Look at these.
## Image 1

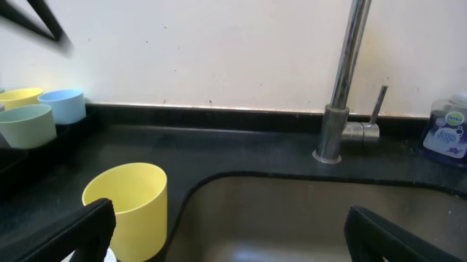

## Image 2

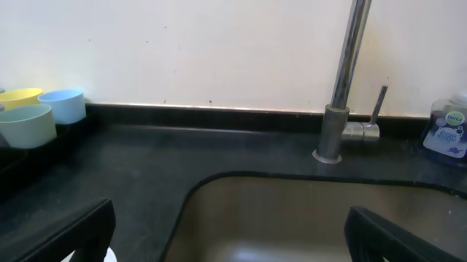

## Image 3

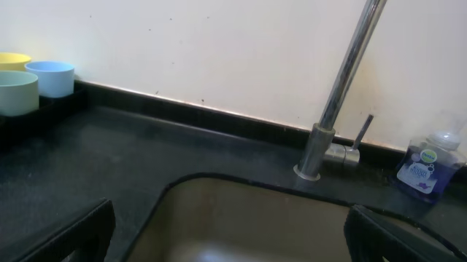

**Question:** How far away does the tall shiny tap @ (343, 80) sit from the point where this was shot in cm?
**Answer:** That's 35.6 centimetres.

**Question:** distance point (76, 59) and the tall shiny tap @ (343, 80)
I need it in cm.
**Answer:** I get 51.3 centimetres.

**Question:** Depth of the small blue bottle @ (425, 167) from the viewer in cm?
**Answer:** That's 42.4 centimetres.

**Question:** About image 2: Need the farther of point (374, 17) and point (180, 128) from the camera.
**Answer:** Point (180, 128).

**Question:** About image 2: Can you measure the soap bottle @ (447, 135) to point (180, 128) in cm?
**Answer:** Estimated: 49.1 centimetres.

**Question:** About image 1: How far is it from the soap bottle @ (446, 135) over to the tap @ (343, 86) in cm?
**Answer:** That's roughly 21.4 centimetres.

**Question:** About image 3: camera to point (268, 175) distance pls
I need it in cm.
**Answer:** I'd estimate 41.2 centimetres.

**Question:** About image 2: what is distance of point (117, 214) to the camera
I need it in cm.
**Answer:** 30.3 centimetres, roughly.

